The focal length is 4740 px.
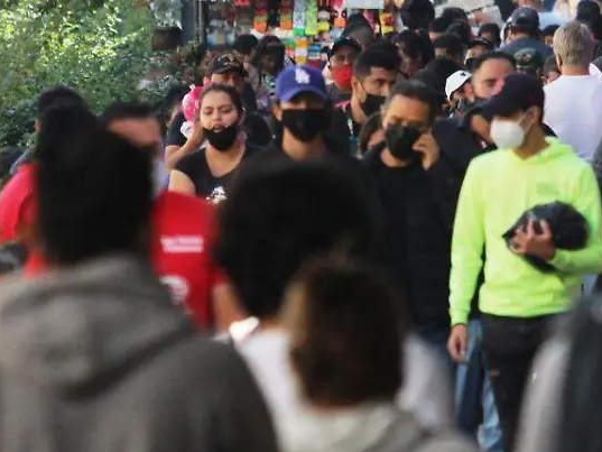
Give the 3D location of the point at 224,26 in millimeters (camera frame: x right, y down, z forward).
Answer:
(-763, -1997, 47455)

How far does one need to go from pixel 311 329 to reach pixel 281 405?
2.34 ft

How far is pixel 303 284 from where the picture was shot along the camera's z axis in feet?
26.2

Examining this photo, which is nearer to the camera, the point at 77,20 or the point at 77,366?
the point at 77,366

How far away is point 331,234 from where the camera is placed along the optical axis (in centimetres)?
897

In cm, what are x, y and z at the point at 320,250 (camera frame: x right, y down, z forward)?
(4, 5, 897)

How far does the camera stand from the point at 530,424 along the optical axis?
26.8ft

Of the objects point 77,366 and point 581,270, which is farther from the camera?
point 581,270

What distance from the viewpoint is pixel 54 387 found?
7.72 metres

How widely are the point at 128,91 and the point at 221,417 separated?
28438 millimetres

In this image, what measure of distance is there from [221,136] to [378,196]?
806 mm

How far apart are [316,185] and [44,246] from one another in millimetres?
1191

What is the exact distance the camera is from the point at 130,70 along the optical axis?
1473 inches

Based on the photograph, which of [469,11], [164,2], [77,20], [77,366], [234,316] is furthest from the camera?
[469,11]

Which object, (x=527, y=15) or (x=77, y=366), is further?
(x=527, y=15)

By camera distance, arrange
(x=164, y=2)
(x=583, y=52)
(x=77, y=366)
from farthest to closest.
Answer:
(x=164, y=2) → (x=583, y=52) → (x=77, y=366)

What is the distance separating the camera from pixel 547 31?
44.0m

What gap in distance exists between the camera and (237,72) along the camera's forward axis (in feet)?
102

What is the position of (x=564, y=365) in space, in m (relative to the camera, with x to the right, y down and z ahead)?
(0.45, 0.24, 8.03)

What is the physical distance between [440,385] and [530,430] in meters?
1.24

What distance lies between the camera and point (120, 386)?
7.66m

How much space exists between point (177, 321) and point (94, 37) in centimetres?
2899

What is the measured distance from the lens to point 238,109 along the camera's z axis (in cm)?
1961
